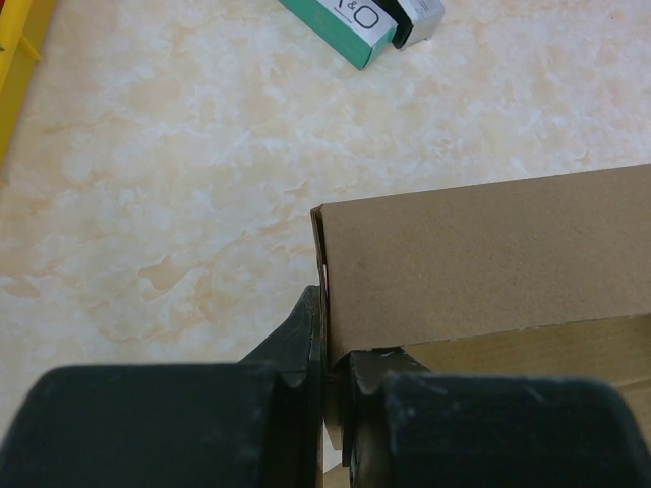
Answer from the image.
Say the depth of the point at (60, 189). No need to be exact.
353 mm.
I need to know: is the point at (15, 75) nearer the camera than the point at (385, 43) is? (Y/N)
Y.
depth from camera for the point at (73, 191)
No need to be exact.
355 mm.
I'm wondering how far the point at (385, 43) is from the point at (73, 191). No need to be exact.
346 mm.
